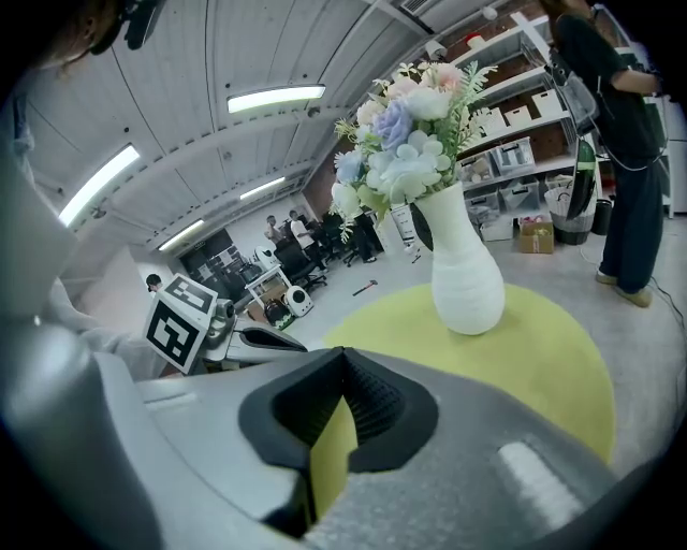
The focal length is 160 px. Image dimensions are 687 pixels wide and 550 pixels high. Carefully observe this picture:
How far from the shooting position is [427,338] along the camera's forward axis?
232 mm

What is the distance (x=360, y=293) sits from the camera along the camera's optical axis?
6.431 ft

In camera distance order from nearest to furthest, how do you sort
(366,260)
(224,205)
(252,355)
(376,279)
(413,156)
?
(413,156), (252,355), (376,279), (366,260), (224,205)

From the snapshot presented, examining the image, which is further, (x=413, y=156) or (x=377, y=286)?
(x=377, y=286)

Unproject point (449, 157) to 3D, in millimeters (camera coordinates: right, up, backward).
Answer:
(89, 95, -105)

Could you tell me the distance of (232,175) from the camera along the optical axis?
2734mm

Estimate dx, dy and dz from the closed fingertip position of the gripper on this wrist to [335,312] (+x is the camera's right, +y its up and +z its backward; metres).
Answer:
(-0.088, -0.431, -1.760)

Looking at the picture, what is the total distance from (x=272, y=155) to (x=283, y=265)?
2456 millimetres

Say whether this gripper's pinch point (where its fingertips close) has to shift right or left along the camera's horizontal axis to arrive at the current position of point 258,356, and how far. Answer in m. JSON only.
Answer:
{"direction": "left", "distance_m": 0.089}

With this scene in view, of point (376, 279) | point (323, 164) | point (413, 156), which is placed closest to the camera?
point (413, 156)

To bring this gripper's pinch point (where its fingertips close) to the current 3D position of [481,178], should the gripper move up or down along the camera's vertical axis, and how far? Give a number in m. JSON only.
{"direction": "up", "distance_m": 0.998}

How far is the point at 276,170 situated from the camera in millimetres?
3678

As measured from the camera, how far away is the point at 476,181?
50.52 inches

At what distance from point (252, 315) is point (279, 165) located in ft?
11.87

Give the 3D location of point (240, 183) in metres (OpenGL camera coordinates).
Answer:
(-2.454, 2.102, -3.226)

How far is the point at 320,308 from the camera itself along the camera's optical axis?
212.5 cm

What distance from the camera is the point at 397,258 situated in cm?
230.1

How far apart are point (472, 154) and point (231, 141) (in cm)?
323.7

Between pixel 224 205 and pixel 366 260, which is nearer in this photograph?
pixel 366 260

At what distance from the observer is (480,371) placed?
0.14 metres

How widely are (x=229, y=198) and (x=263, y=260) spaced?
7.932ft

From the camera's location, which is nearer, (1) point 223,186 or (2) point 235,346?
(2) point 235,346

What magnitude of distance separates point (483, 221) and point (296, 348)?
2.18 meters

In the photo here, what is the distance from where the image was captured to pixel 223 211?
3.54 meters

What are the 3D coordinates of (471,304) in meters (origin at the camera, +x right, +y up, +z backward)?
(0.156, -0.041, -0.166)

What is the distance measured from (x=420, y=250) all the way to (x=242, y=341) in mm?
2321

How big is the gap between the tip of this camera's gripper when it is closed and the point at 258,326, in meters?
0.16
